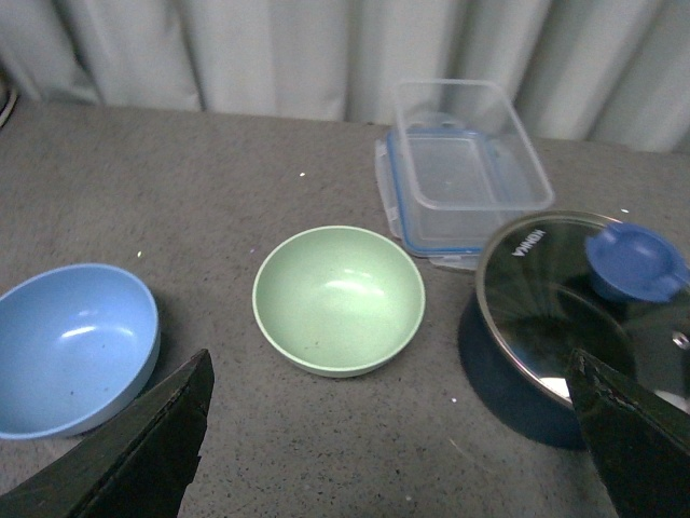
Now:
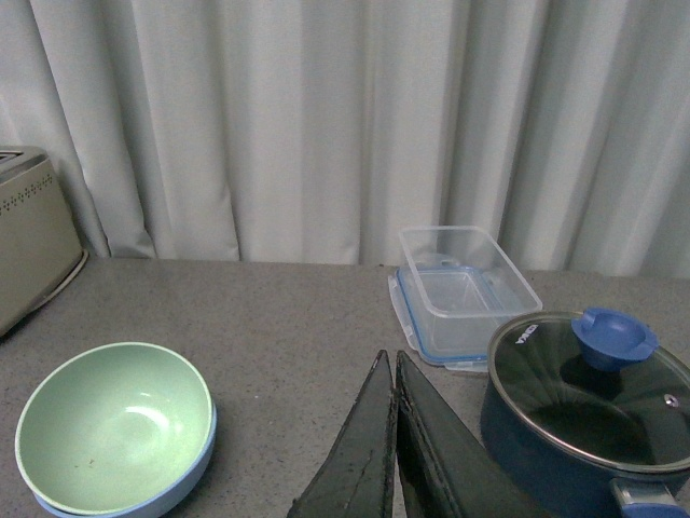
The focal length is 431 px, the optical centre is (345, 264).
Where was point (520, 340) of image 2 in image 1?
[519, 251]
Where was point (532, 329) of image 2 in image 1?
[535, 238]
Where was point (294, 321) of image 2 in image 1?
[263, 193]
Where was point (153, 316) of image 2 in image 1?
[99, 182]
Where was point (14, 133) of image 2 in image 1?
out of view
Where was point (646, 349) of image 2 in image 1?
[669, 284]
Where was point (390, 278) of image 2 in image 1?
[379, 143]
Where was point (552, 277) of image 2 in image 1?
[571, 150]
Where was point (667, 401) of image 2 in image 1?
[675, 340]
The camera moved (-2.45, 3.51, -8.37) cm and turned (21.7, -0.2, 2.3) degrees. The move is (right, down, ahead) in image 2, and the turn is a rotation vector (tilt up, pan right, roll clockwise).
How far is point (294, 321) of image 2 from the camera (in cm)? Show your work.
In image 1: (263, 193)
Lens distortion: small
Corrected for the turn = (263, 193) rotated by (-21.7, 0.2, -2.3) degrees = (264, 362)
Parallax in y = 362 - 321 = 41 px
Pixels from centre = 362 - 264 = 98 px
Depth = (focal length × move down - pixels from centre × move ahead) / parallax = (431 × 3.51 - 98 × (-8.37)) / 41 = (1512.81 - (-820.26)) / 41 = 2333.07 / 41 = 56.9 cm
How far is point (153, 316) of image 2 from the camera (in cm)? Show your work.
In image 1: (99, 182)
Lens distortion: small
Corrected for the turn = (99, 182) rotated by (-21.7, 0.2, -2.3) degrees = (100, 357)
Parallax in x = 100 - 153 = -53 px
Pixels from centre = 100 - 345 = -245 px
Depth = (focal length × move right - pixels from centre × move ahead) / parallax = (431 × (-2.45) - (-245) × (-8.37)) / (-53) = (-1055.95 - 2050.65) / (-53) = -3106.6 / (-53) = 58.6 cm
